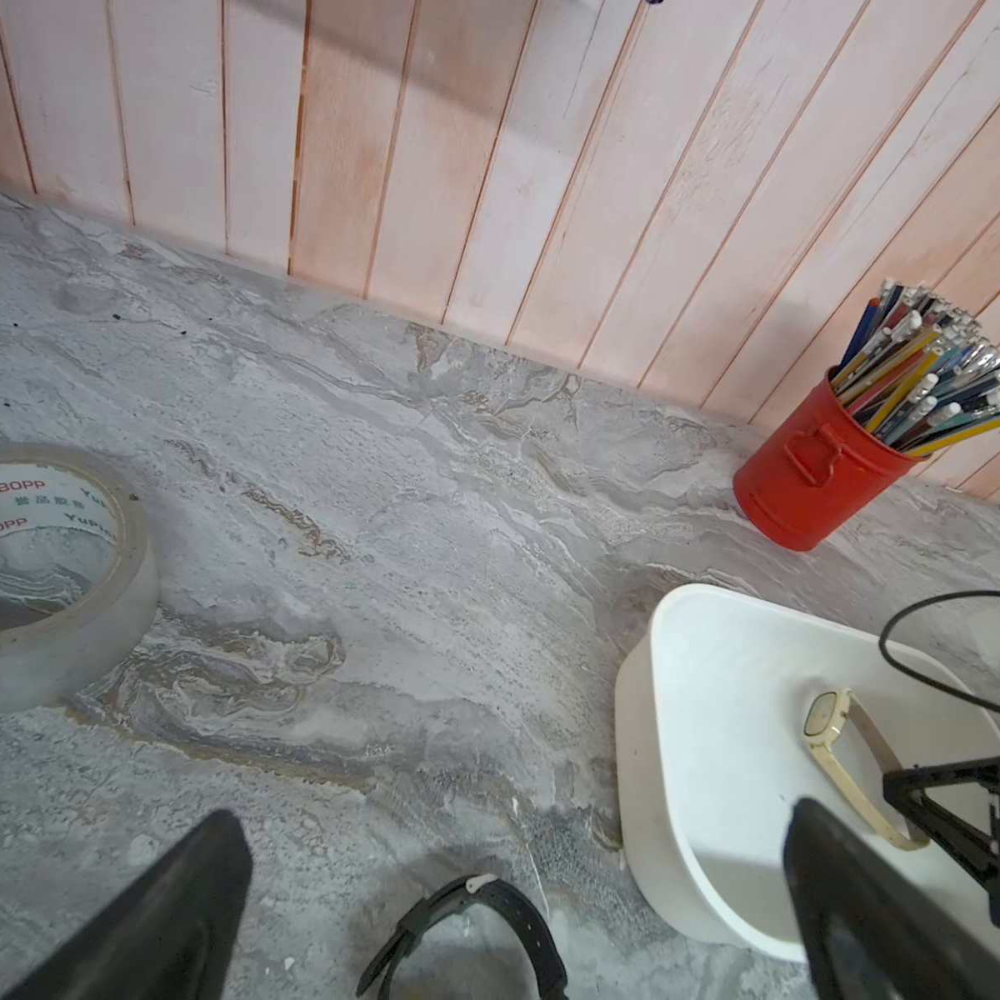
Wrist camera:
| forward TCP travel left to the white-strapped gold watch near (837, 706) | 195 mm |
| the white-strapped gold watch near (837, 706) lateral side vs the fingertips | Right |
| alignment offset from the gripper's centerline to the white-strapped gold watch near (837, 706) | Right 199 mm, down 169 mm |
